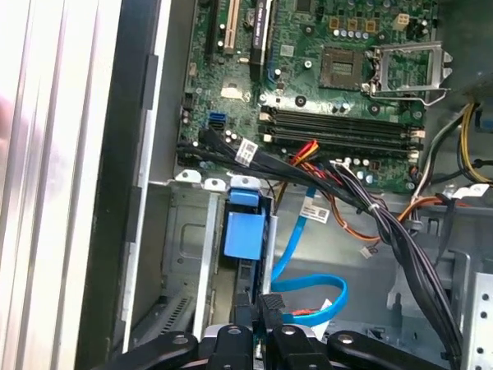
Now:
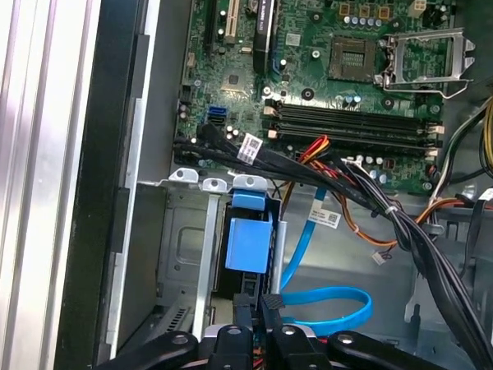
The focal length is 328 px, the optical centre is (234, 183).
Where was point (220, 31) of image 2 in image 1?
[220, 43]
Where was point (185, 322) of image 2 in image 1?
[187, 310]
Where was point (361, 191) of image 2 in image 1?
[347, 191]
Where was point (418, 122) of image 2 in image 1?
[402, 127]
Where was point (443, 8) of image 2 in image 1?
[424, 22]
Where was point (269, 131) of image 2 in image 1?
[265, 136]
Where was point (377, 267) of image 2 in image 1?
[365, 261]
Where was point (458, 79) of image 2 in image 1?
[437, 88]
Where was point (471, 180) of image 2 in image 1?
[451, 180]
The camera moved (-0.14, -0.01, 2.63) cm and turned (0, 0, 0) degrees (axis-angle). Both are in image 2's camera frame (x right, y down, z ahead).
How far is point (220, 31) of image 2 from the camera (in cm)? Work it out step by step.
In image 1: (220, 43)
Lens distortion: small
Without the rotation = (220, 43) rotated by (0, 0, 0) degrees = (220, 43)
Disparity in y = 43 − 31 = 12 px
Pixels from centre = 43 − 183 = -140 px
Depth = (focal length × move down − pixels from centre × move ahead) ÷ disparity = (328 × (-0.01) − (-140) × 2.63) ÷ 12 = (-3.28 − (-368.2)) ÷ 12 = 364.92 ÷ 12 = 30.4 cm
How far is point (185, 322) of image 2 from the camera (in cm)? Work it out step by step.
In image 1: (187, 310)
Lens distortion: small
Without the rotation = (187, 310) rotated by (0, 0, 0) degrees = (187, 310)
Disparity in y = 310 − 322 = -12 px
Pixels from centre = 310 − 183 = 127 px
Depth = (focal length × move down − pixels from centre × move ahead) ÷ disparity = (328 × (-0.01) − 127 × 2.63) ÷ (-12) = (-3.28 − 334.01) ÷ (-12) = -337.29 ÷ (-12) = 28.1 cm
